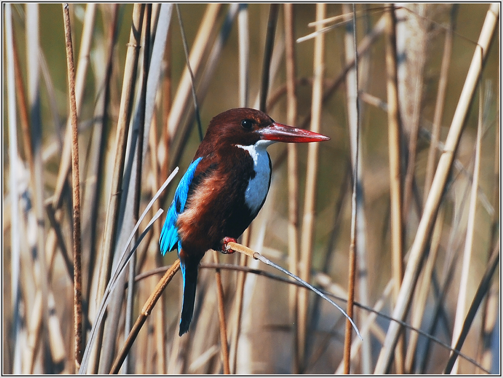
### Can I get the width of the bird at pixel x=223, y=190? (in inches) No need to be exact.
3 inches.

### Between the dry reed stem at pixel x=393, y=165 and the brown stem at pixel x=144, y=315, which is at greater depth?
The dry reed stem.

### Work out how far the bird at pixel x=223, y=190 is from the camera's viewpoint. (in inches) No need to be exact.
23 inches.

